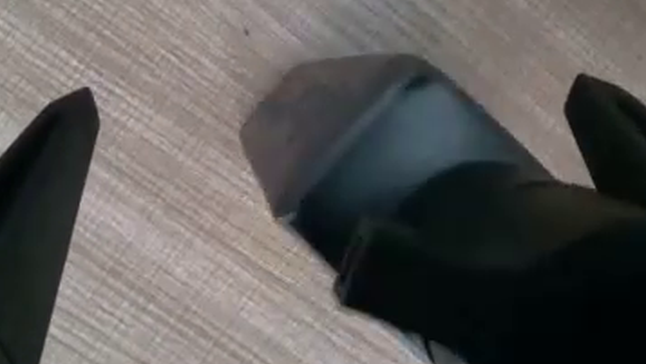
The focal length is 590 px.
Depth reading at the surface at <386, 363>?
20.1 centimeters
How far away from the viewer does the surface at <330, 44> sit?
17.5 centimeters
Estimate the camera's range to the surface at <84, 335>.
18.0 centimeters
